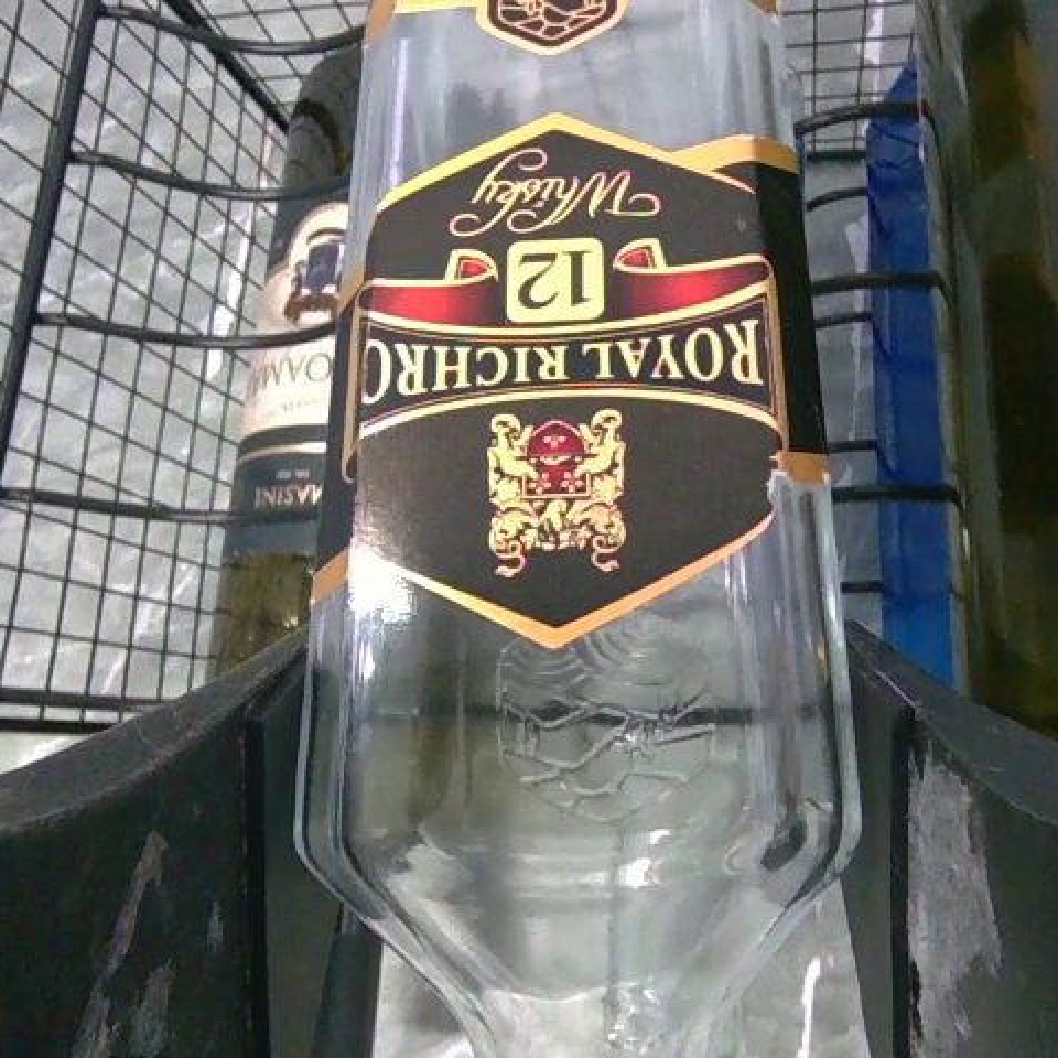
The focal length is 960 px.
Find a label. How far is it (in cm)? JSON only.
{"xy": [576, 408], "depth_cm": 11.4}
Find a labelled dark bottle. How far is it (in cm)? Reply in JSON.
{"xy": [265, 583], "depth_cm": 23.6}
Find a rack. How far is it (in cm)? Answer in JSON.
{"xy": [31, 589], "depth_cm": 33.5}
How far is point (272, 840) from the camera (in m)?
0.11
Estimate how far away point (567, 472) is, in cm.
11.2
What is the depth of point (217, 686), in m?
0.11
